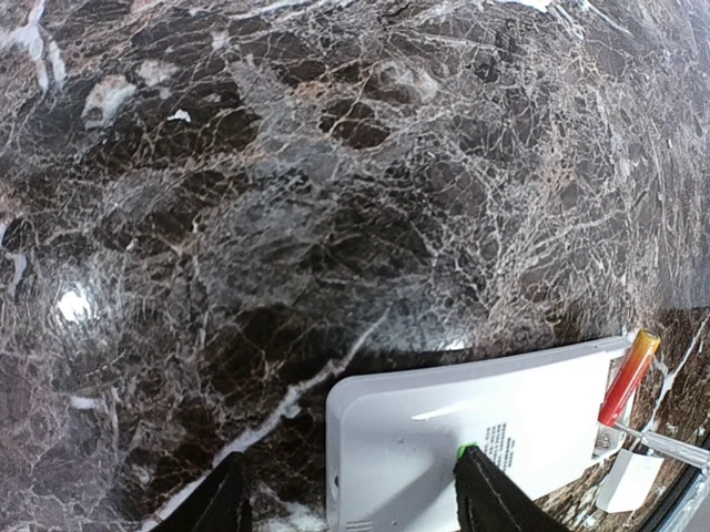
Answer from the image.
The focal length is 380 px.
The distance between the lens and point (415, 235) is 10.8 cm.
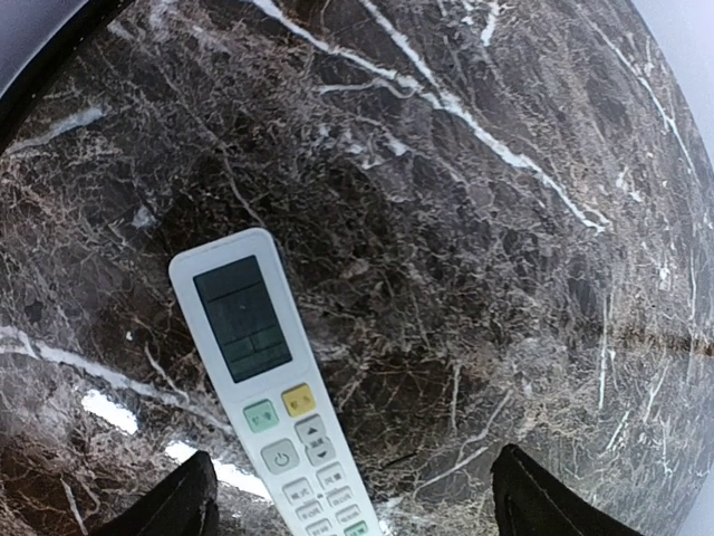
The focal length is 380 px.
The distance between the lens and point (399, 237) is 15.9 cm.
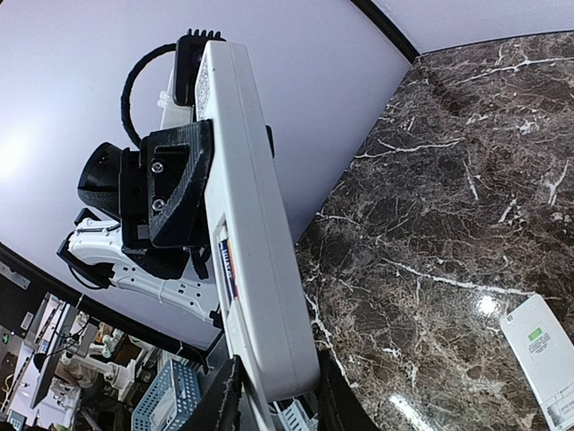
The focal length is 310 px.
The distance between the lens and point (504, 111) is 38.2 cm.
